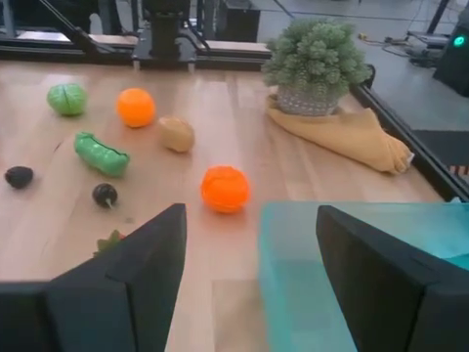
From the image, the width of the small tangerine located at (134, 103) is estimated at five centimetres.
